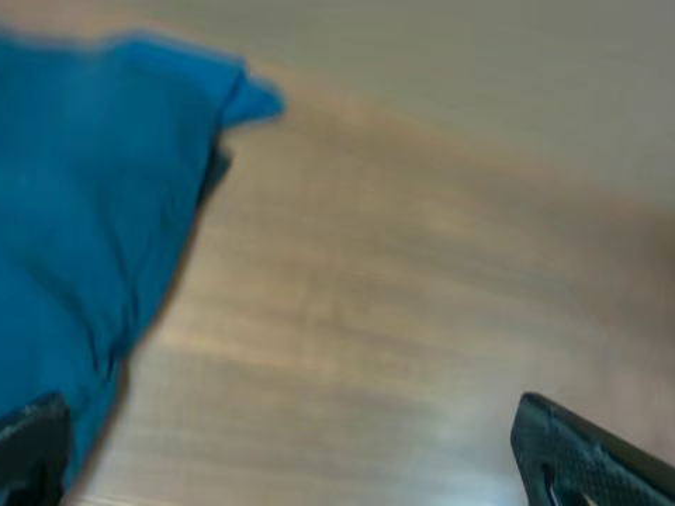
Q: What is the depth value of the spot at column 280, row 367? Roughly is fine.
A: 41 cm.
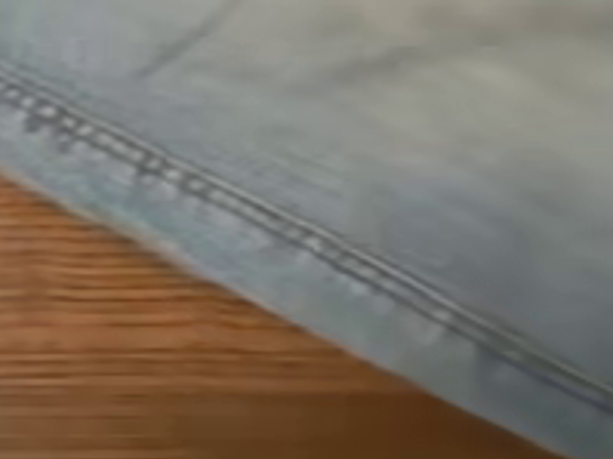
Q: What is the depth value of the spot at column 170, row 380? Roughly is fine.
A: 24 cm.
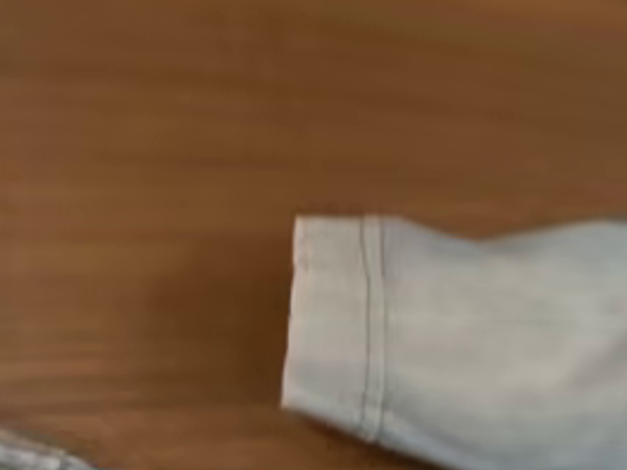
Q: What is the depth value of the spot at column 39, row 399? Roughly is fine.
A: 26 cm.
